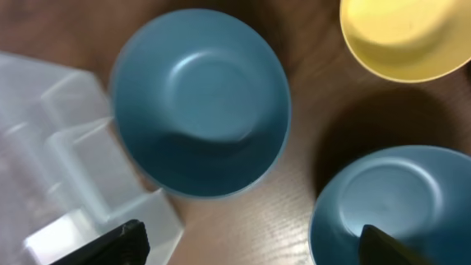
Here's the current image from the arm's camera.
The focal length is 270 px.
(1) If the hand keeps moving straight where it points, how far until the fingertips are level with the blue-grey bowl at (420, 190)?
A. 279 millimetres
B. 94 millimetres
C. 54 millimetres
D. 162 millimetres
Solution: D
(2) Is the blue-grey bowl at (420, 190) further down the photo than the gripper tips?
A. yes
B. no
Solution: B
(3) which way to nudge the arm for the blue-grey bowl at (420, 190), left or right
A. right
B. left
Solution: A
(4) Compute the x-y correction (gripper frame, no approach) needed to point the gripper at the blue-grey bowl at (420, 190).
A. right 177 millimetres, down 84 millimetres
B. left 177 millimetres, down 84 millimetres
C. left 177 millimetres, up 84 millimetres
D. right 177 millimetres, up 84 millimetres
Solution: A
